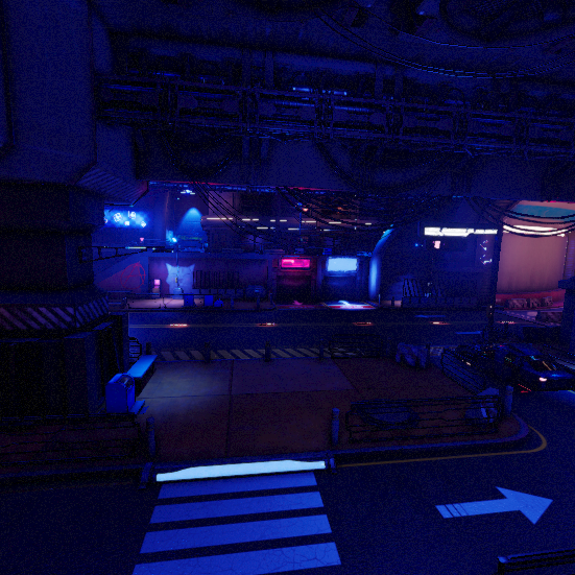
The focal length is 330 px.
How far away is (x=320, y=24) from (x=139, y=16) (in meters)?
5.99

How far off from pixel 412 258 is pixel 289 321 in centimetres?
1755

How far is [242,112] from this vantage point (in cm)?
1109

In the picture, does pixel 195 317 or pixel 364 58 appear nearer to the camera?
pixel 364 58

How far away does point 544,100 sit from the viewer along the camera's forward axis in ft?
47.8

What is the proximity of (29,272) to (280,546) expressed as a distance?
10971 millimetres

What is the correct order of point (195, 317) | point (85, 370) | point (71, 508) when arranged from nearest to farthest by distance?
1. point (71, 508)
2. point (85, 370)
3. point (195, 317)

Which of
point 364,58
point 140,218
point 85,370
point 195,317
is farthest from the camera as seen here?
point 140,218

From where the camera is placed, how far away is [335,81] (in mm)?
13560

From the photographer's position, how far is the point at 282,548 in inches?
260

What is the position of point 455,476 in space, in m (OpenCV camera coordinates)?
(4.43, 4.96, 8.71)

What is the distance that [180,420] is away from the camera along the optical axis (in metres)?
10.9

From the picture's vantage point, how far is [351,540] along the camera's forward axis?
268 inches

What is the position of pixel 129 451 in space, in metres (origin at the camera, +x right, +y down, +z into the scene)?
(-4.31, 4.49, 9.27)

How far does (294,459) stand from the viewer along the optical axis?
354 inches

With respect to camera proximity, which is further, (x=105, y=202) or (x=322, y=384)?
(x=105, y=202)

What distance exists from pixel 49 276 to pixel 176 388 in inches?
235

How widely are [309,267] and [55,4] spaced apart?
93.7 feet

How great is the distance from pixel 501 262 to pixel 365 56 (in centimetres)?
3025

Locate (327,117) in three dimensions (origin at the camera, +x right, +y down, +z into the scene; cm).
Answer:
(138, -585, 1141)

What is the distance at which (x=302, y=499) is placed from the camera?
787cm

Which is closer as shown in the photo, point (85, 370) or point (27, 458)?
point (27, 458)

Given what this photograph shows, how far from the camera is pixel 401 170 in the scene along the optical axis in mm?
15634
